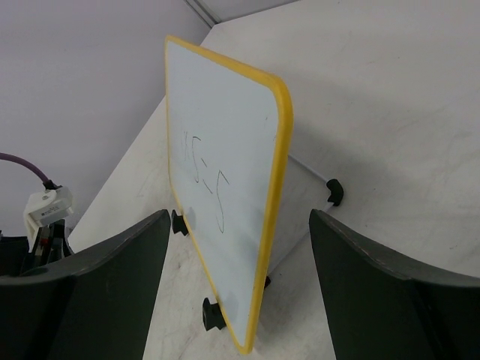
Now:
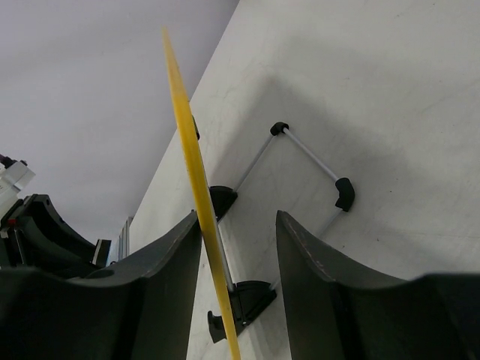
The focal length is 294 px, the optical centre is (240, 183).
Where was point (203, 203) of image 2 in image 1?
moved
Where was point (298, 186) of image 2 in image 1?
[287, 188]
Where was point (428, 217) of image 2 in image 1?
[406, 206]
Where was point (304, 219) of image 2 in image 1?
[295, 214]
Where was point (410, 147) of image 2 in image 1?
[389, 156]
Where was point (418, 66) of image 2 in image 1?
[391, 99]
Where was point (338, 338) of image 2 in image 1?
on the gripper
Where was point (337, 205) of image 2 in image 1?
[329, 200]
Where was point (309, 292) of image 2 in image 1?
on the gripper
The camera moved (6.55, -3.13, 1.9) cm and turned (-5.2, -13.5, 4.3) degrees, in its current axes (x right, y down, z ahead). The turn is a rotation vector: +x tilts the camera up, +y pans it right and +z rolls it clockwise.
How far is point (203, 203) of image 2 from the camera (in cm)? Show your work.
Same point in image 1: it moved, so can't triangulate
Depth by eye: about 11.1 cm
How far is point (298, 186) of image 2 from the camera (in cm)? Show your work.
Same point in image 1: (287, 188)
Lens distortion: small
Without the rotation = (287, 188) rotated by (5.2, 13.5, -4.3) degrees = (362, 154)
Shift in x = 362 - 298 = 64 px
Pixels from centre = 362 - 240 = 122 px
Depth = (focal length * move right - pixels from centre * move ahead) / shift = (294 * 6.55 - 122 * 1.9) / 64 = (1925.7 - 231.8) / 64 = 1693.9 / 64 = 26.5 cm
